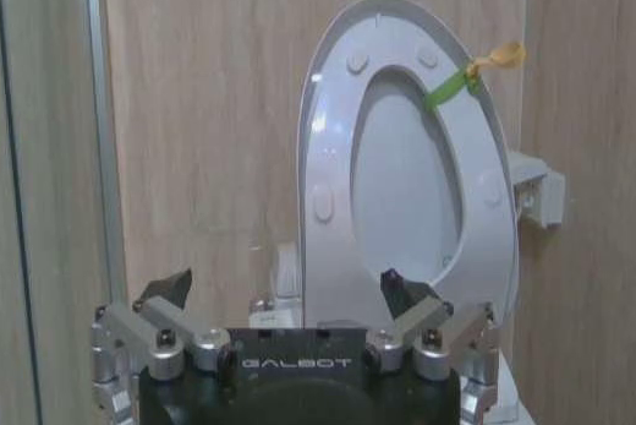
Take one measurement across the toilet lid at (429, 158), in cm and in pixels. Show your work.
Real size ≈ 36.8 cm
Edges: (299, 164), (506, 156)
Size in the image = √((506 − 299)² + (164 − 156)²) = 207 px
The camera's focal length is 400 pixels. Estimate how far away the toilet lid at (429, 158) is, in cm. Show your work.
Depth = focal length × real size ÷ size in the image = 400 × 36.8 ÷ 207 = 71.1 cm
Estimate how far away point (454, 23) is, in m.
1.026
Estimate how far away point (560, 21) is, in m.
0.928
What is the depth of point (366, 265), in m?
0.676
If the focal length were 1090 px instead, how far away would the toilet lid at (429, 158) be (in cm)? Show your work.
Depth = focal length × real size ÷ size in the image = 1090 × 36.8 ÷ 207 = 193.8 cm
